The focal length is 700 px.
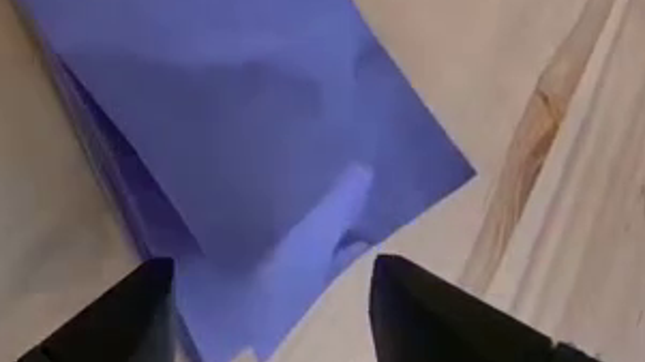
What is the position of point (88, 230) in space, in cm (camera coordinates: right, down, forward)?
(-3.8, 0.8, 11.0)

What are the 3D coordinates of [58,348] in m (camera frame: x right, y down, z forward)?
(-0.028, 0.018, 0.070)

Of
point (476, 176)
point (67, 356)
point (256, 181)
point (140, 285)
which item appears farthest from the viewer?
point (476, 176)

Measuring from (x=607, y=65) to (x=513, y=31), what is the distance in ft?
0.185

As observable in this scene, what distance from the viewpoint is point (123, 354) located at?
70mm

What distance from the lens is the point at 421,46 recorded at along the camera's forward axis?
182 mm

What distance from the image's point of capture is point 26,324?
10.0 centimetres

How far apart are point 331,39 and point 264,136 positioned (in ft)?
0.104

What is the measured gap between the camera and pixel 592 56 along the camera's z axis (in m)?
0.248

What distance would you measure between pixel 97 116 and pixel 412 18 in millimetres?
97

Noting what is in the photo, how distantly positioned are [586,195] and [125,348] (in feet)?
0.607

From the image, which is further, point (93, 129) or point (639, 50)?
point (639, 50)

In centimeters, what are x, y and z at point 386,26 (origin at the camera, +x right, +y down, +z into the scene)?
(1.5, -3.8, 17.4)

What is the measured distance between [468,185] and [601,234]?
0.220 feet

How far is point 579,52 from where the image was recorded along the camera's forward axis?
0.242 metres

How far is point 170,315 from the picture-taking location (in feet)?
0.301

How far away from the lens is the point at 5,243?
10.0 cm

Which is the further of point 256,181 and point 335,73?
point 335,73

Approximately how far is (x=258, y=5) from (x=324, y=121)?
28mm

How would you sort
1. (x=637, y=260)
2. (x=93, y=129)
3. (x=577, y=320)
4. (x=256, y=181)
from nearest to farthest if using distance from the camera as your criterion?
1. (x=93, y=129)
2. (x=256, y=181)
3. (x=577, y=320)
4. (x=637, y=260)

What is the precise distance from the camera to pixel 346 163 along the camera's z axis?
150mm

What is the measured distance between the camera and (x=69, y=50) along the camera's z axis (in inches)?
4.39

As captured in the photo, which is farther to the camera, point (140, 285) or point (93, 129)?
point (93, 129)
